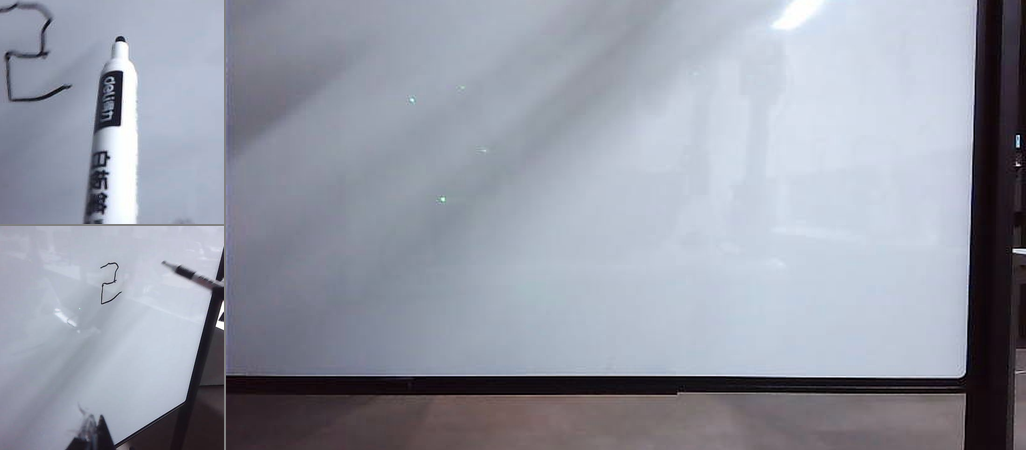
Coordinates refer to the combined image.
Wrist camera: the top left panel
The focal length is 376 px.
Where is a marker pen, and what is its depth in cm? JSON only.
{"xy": [110, 162], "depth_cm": 11.2}
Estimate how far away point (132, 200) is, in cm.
10.6
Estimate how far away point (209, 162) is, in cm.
25.0
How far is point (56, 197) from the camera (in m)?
0.283
